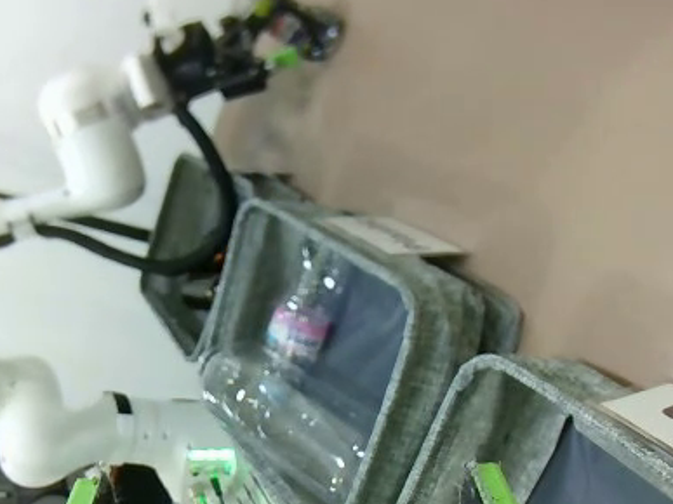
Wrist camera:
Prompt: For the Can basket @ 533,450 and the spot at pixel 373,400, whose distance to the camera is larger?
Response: the spot at pixel 373,400

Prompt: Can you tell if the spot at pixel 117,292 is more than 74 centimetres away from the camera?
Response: yes

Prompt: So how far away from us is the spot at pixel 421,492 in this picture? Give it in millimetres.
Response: about 379 millimetres

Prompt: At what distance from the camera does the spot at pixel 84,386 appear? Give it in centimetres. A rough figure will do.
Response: about 174 centimetres

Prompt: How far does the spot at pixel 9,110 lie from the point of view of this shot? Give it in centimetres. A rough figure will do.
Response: about 128 centimetres

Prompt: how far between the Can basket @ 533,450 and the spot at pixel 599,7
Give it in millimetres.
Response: about 331 millimetres

